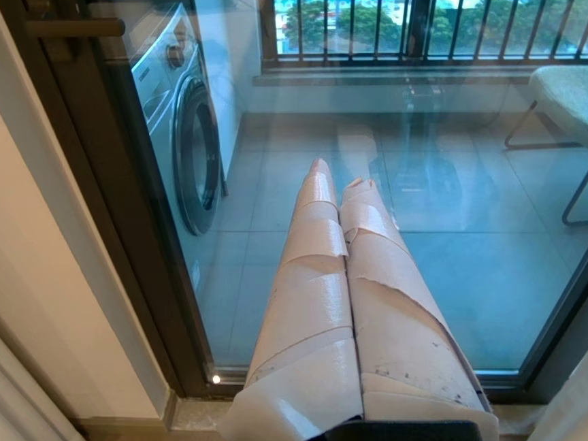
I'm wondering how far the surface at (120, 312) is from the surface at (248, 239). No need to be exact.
300 mm
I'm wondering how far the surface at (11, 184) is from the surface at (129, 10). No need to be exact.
293 mm
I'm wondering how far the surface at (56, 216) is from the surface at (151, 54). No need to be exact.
283 mm
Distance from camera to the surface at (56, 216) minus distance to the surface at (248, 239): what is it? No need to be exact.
-226 mm
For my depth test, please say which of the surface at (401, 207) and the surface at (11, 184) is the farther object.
the surface at (401, 207)
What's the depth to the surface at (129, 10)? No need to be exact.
600 mm
